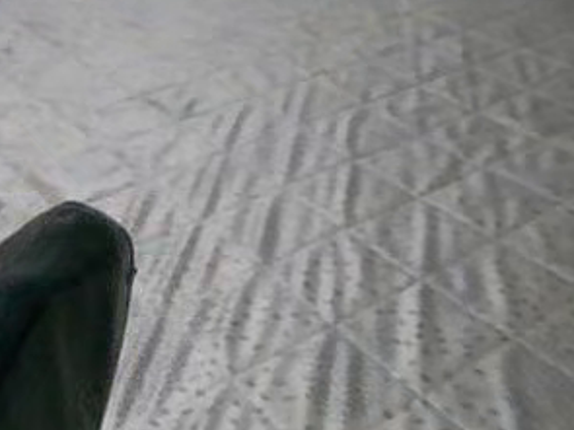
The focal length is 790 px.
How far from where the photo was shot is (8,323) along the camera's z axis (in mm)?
70

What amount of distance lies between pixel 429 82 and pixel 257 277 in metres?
0.422

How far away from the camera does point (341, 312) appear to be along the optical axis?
64.6cm

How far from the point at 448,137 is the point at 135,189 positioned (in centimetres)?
34.3

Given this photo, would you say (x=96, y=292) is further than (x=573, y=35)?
No

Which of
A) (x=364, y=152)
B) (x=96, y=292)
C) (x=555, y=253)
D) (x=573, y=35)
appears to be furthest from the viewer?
(x=573, y=35)

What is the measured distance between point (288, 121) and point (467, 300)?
350 mm

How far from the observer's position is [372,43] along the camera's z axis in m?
1.087

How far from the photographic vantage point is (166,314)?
65.3 cm

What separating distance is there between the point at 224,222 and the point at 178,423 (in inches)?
9.47

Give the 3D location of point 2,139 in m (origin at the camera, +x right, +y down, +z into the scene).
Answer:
(-0.320, -0.085, 0.910)

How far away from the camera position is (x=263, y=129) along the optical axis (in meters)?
0.899

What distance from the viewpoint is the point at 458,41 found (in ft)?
3.558

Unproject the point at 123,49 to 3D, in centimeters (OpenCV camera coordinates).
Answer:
(-22.4, -22.7, 110.5)

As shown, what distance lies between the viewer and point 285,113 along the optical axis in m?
0.928

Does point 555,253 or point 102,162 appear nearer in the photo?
point 555,253

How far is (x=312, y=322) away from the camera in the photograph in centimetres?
63.7

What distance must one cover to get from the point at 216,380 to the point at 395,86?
51.3cm

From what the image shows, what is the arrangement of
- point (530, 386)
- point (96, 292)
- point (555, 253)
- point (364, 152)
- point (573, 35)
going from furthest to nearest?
point (573, 35)
point (364, 152)
point (555, 253)
point (530, 386)
point (96, 292)

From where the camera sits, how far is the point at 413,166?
32.51 inches

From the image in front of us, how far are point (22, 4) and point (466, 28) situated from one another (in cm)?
69.0

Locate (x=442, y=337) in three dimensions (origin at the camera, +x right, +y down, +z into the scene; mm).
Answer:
(122, 96, 617)

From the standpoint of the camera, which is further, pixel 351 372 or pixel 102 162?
pixel 102 162
